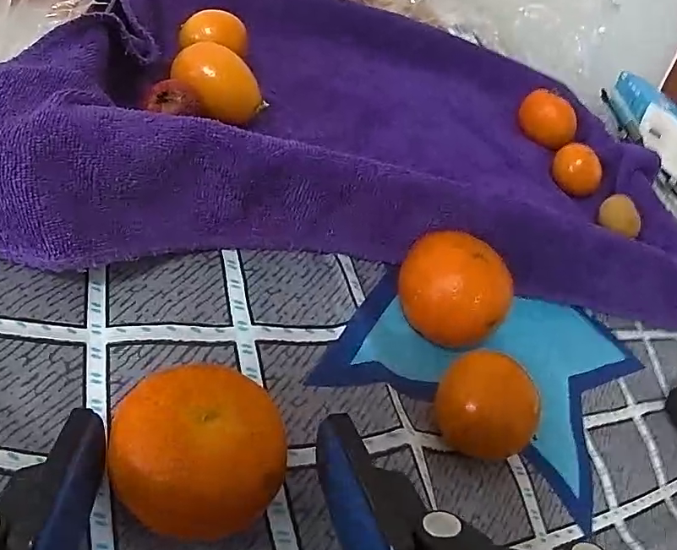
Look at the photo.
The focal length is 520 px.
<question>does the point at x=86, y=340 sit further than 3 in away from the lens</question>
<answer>yes</answer>
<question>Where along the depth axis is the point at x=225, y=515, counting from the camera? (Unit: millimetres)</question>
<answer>From the viewpoint of this photo, the point at x=225, y=515 is 93 mm away.</answer>
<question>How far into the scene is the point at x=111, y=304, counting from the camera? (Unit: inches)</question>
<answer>The point at x=111, y=304 appears at a camera distance of 5.4 in.</answer>
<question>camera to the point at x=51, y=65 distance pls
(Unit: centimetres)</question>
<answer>The distance from the camera to the point at x=51, y=65 is 14.0 cm.</answer>
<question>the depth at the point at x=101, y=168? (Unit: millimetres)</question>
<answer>The range from the camera to the point at x=101, y=168 is 127 mm.</answer>
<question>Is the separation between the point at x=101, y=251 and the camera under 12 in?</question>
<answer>yes</answer>
